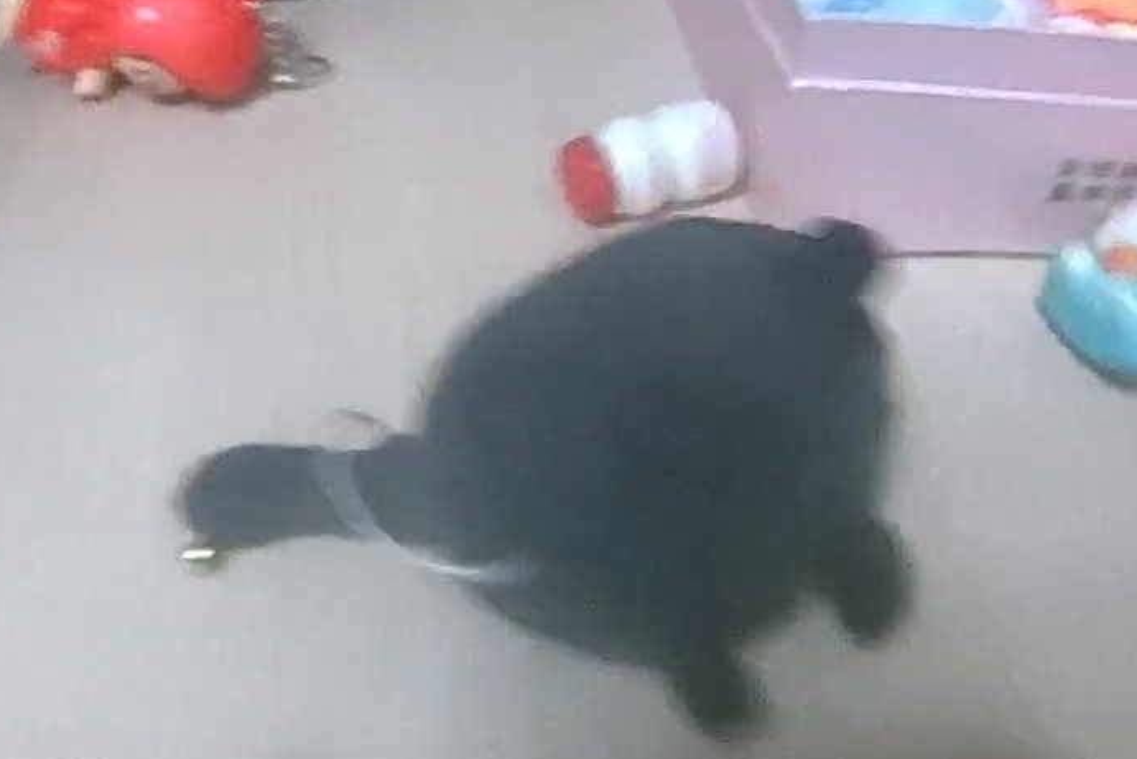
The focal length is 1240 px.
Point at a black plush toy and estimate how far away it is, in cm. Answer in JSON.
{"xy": [668, 456], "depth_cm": 25.0}
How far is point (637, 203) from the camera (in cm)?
29.6
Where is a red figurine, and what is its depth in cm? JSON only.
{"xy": [142, 23], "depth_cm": 33.0}
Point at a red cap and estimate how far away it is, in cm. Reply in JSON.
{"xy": [584, 181], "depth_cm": 29.6}
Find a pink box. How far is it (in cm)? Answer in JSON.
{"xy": [1080, 127], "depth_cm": 26.3}
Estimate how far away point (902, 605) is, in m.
0.223
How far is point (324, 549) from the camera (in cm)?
23.7
